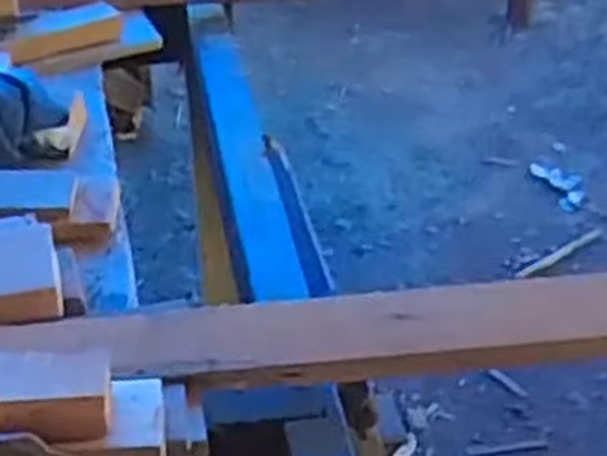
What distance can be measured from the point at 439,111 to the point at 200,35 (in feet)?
3.786

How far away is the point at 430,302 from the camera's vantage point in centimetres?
55.9

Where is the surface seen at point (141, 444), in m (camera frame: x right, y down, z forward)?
(-0.075, 0.101, 0.471)

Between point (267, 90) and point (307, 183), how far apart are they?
1.186ft

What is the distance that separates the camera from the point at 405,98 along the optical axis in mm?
2052

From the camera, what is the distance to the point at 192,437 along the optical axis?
51.4 cm

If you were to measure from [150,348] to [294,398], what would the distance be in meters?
0.085

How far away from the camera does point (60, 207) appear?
652 mm

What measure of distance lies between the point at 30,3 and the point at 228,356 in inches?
18.31

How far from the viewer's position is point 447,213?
1.760 metres

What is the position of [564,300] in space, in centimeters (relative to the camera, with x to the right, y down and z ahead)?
(13.5, 3.9, 56.4)

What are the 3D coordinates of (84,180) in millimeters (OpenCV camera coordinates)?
(-145, -32, 675)

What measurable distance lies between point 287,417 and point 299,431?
12 mm

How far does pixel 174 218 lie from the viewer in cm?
174.7

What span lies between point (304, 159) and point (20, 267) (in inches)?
51.63

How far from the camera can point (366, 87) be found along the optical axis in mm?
2063

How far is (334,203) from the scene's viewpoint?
1756mm

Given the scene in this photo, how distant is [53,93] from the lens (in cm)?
74.9
